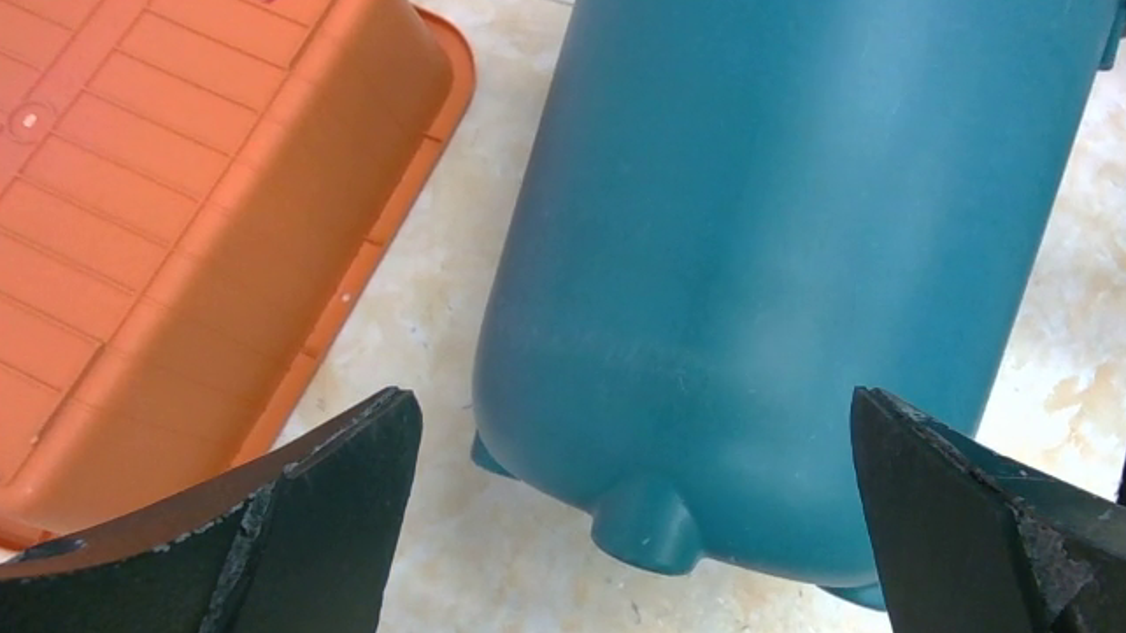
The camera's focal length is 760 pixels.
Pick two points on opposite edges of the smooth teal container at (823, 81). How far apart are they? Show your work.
Physical span ≈ 17.6 cm
Edges: (541, 127), (1028, 268)
Apparent span = √((1028 − 541)² + (268 − 127)²) = 507 px
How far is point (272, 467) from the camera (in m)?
0.10
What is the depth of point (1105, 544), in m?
0.07
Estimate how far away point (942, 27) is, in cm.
23.0
